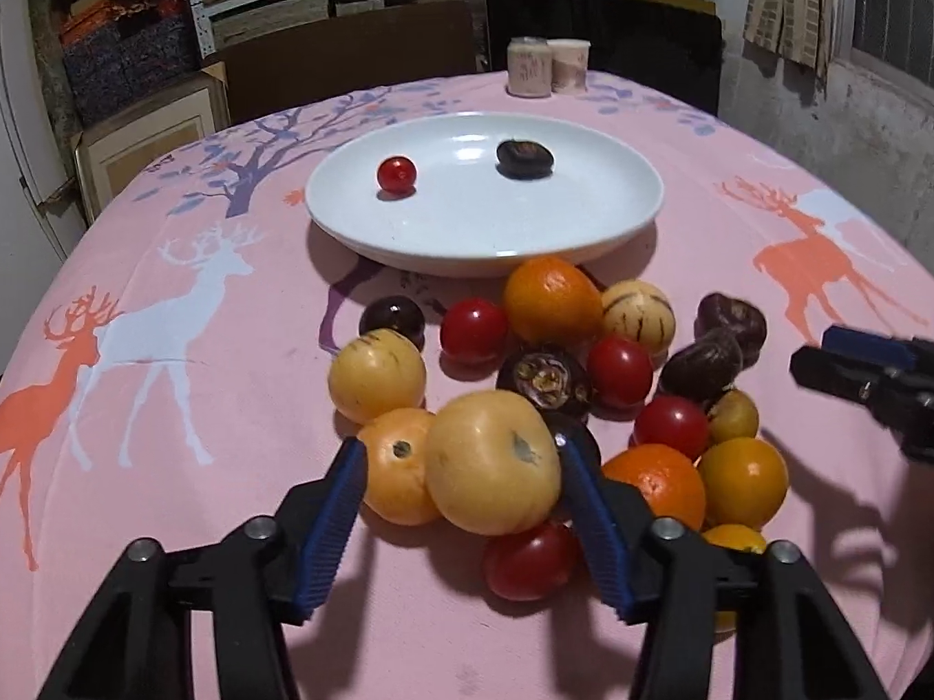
If the robot shifts sideways to the camera's left, does it go away from or toward the red tomato at pixel 669,421?
A: away from
B: toward
Answer:
A
Should I tell a person facing the camera to turn to their left from the pale yellow fruit at pixel 493,464 to find the red tomato at pixel 669,421?
A: no
B: yes
Answer:
B
